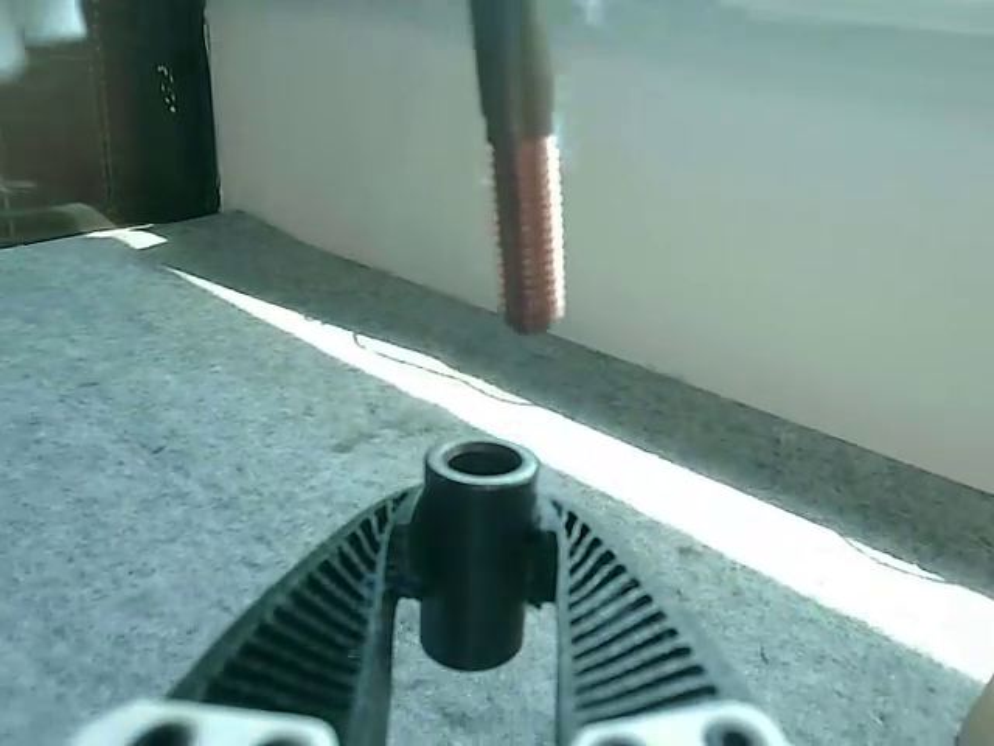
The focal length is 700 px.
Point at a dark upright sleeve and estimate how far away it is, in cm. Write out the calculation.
Pixel: (472, 552)
Endpoints: (449, 666), (493, 438)
Span in pixels = √((493 - 449)² + (666 - 438)²) = 232 px
True span ≈ 3.9 cm
Distance = focal length · true span / span in pixels = 700 · 3.9 / 232 = 11.8 cm
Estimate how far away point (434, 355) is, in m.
0.51
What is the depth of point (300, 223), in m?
0.71
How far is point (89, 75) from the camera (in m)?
0.64
